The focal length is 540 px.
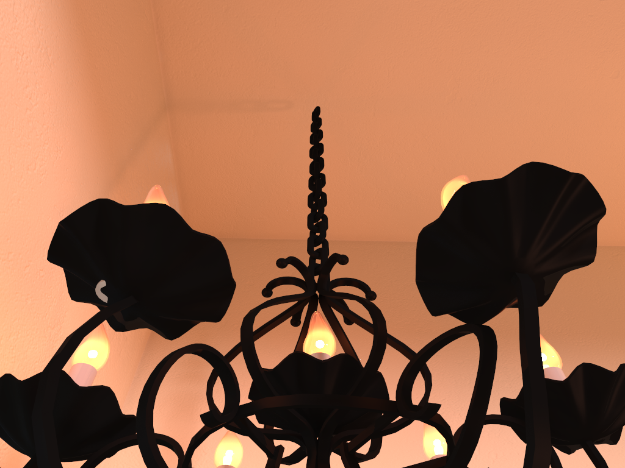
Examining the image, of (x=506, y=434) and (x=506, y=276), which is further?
(x=506, y=434)

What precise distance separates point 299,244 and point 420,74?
1.80 feet

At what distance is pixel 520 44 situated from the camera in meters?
1.21

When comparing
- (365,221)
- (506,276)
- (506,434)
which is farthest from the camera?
(365,221)

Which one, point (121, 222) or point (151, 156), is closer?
point (121, 222)

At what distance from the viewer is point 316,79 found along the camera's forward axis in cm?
125

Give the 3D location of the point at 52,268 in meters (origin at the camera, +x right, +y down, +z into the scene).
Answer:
(-0.35, 0.02, 0.72)

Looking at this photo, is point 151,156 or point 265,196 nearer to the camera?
point 151,156

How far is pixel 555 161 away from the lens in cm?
138

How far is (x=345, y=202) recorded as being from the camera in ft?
4.78

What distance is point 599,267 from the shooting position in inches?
57.4

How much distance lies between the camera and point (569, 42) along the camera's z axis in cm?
120

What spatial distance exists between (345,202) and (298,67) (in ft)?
1.25

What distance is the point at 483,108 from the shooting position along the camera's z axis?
1.29 metres

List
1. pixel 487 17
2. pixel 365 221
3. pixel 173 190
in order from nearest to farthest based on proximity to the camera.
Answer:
1. pixel 487 17
2. pixel 173 190
3. pixel 365 221

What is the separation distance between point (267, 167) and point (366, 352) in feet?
1.78

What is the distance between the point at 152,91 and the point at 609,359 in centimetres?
115

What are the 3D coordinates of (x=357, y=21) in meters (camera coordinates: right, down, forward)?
(0.10, -0.51, 1.18)

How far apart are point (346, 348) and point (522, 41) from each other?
35.9 inches

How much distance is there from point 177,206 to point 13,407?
99 cm

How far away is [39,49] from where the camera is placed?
68 cm

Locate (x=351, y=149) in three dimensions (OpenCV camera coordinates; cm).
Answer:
(10, -27, 136)

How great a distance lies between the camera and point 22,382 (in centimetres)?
46
